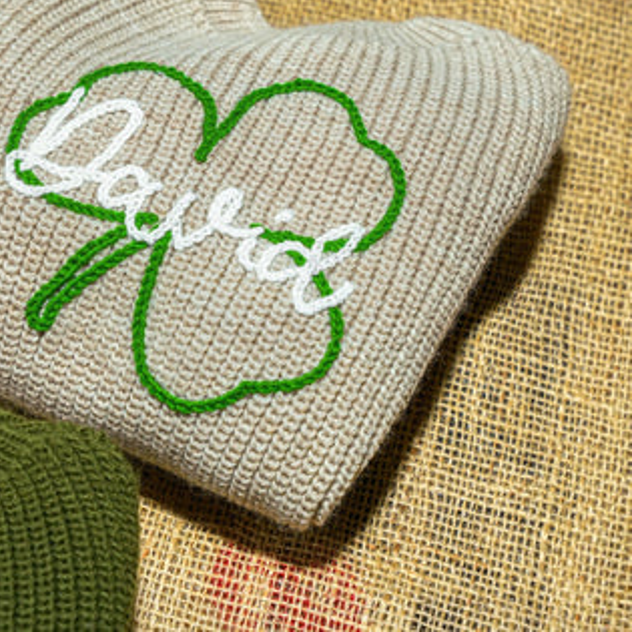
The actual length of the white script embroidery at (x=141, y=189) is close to 13.5 centimeters.
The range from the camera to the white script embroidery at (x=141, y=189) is 69.0 centimeters.
